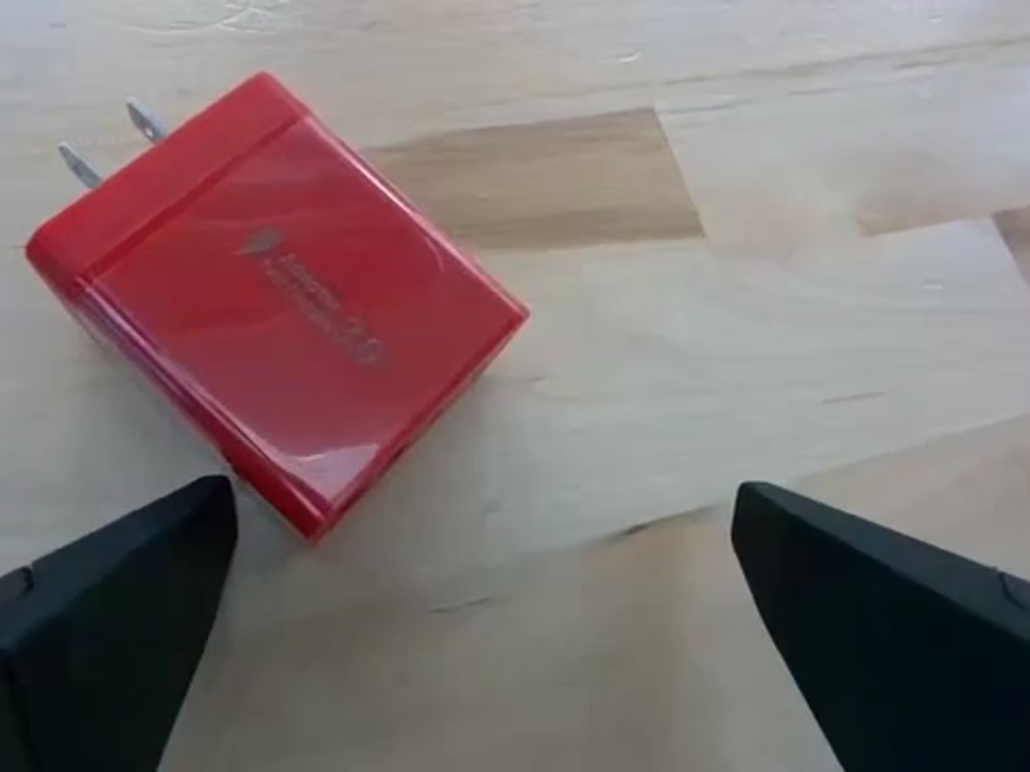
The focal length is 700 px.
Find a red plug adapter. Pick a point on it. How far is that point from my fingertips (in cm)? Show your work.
Where the fingertips would meet: pixel (479, 512), depth ≈ 11.0 cm
Red plug adapter: pixel (245, 258), depth ≈ 8.7 cm
Forward = object depth − fingertip depth = 8.7 − 11.0 = -2.3 cm
Right of the fingertips ≈ -3.1 cm
Down from the fingertips ≈ -3.6 cm
Straight-line distance = √(forward² + right² + down²) = √((-2.3)² + (-3.1)² + (-3.6)²) = 5.3 cm
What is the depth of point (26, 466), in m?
0.103
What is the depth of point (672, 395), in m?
0.121
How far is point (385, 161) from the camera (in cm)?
12.4
